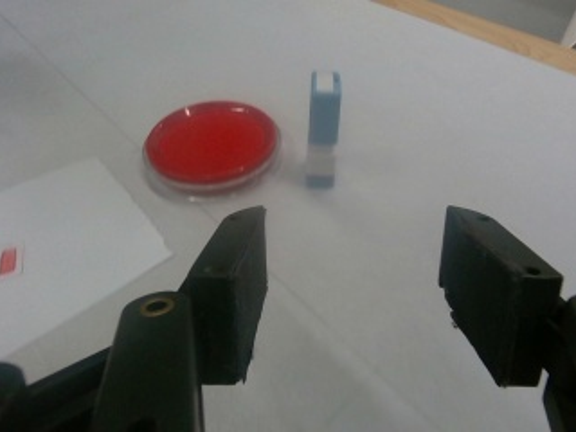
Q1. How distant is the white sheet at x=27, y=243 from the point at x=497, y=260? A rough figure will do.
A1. 216 millimetres

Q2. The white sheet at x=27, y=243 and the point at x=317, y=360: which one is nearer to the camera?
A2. The point at x=317, y=360

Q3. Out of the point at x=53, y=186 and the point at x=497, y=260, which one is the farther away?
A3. The point at x=53, y=186

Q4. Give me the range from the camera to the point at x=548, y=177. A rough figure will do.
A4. 220 millimetres

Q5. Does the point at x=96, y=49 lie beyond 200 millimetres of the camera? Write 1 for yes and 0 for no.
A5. 1

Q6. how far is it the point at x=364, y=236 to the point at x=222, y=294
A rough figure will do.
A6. 137 millimetres

